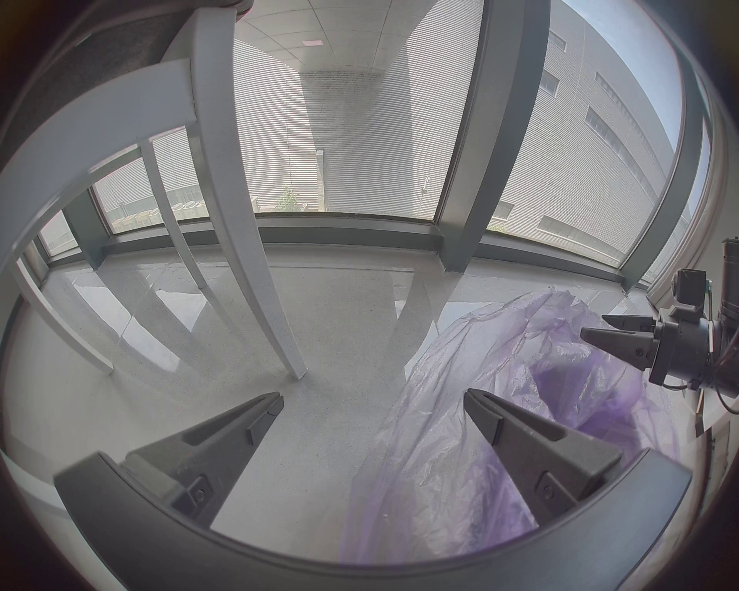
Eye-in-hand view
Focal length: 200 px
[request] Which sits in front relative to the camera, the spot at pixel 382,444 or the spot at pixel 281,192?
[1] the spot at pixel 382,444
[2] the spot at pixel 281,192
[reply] [1]
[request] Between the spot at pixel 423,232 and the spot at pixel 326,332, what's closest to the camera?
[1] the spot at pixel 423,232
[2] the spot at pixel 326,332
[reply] [2]
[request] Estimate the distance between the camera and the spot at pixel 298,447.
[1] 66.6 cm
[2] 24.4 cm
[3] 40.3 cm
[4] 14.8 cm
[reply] [2]
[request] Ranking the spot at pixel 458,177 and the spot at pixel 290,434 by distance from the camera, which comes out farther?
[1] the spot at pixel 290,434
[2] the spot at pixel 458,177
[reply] [2]
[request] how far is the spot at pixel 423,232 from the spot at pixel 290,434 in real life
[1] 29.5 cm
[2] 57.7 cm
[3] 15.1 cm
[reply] [2]
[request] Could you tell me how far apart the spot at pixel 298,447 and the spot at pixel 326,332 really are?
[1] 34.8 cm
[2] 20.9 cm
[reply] [2]
